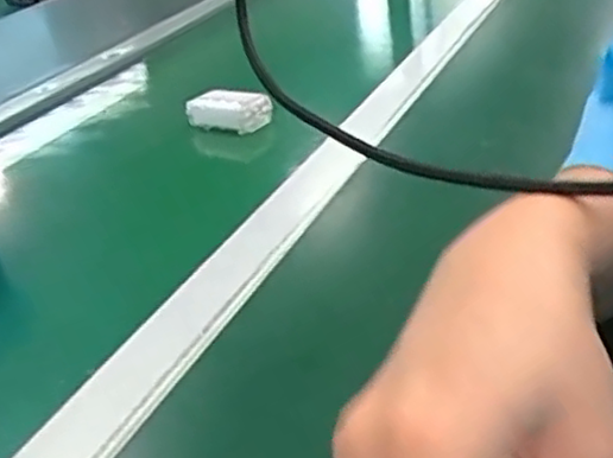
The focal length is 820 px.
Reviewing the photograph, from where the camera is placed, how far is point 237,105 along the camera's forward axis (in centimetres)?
62.6

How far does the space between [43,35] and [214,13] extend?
12.96 inches

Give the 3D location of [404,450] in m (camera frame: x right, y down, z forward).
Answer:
(0.022, 0.051, 0.189)

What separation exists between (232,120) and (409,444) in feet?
1.525

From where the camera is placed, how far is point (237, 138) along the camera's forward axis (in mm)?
641

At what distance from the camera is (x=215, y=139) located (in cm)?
64.4

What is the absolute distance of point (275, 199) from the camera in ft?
1.650

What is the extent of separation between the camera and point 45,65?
1.264 m

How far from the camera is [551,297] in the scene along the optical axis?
0.230 m

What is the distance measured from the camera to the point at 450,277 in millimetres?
256

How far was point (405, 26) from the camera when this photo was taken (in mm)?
1815

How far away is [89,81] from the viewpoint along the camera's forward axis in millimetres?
798

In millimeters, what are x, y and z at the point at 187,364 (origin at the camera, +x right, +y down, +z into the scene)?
(-53, 60, 365)

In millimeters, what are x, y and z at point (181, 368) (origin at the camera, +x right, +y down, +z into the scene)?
(-55, 62, 363)

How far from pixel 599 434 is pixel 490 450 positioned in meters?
0.033

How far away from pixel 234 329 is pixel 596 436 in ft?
0.706
